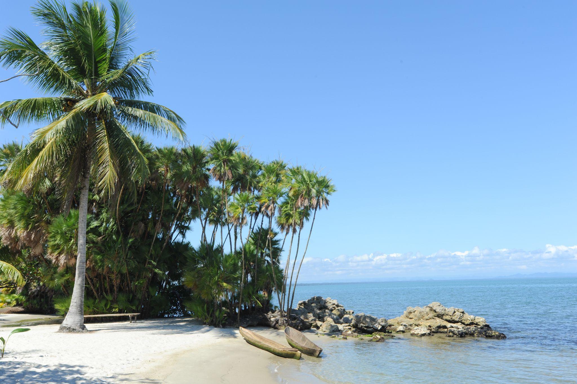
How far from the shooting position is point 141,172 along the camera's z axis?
586 inches

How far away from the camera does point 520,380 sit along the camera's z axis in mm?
13219

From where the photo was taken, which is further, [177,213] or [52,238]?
[177,213]

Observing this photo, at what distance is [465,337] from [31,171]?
75.2ft

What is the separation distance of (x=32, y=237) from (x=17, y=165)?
5.72 meters

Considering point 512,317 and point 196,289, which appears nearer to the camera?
point 196,289

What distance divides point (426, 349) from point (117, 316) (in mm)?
14937

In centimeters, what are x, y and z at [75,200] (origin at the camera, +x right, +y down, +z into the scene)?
(-1106, 42, 1992)

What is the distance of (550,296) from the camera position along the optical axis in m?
62.8

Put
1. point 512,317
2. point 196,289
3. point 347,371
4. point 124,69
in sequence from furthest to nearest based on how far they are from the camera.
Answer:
1. point 512,317
2. point 196,289
3. point 124,69
4. point 347,371

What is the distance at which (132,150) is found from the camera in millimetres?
15016

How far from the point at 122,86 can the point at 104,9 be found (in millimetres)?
2989

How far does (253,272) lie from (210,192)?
5092 millimetres

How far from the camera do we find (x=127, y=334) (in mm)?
14719

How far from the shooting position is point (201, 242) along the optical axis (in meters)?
19.8

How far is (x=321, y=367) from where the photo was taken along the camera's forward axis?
1326 cm

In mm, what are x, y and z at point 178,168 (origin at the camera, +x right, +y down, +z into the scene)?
(-5468, -1179, 19156)

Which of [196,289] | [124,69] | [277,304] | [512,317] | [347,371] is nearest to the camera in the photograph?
[347,371]

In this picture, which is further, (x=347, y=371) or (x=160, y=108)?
(x=160, y=108)

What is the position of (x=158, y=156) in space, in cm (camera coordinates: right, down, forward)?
(-668, -183, 1978)

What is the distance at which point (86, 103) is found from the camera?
1386 centimetres

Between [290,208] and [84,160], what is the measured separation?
10.2 meters

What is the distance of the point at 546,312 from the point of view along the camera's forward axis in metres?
37.5
